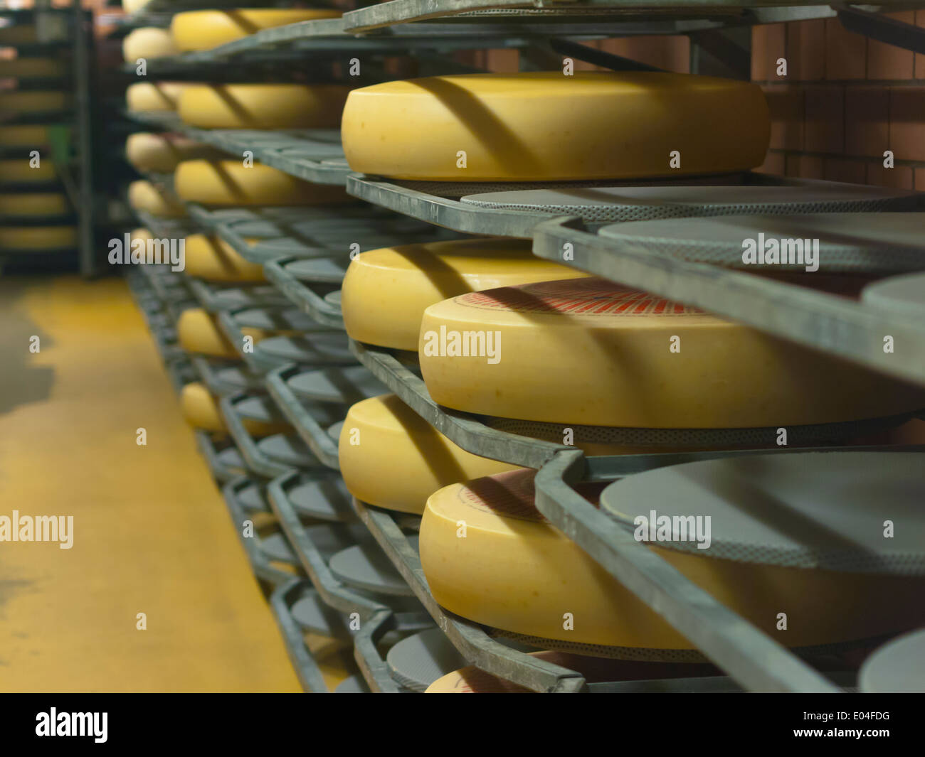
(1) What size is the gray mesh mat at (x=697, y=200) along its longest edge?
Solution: My estimate is 0.32m.
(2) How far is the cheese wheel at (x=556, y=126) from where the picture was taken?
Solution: About 1.43m from the camera.
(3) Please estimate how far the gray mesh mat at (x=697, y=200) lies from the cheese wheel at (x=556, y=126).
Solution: Somewhere around 0.17m.
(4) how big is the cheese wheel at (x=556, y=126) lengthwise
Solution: I'd guess 0.33m.
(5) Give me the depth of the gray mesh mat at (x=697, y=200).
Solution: Maybe 1.31m.
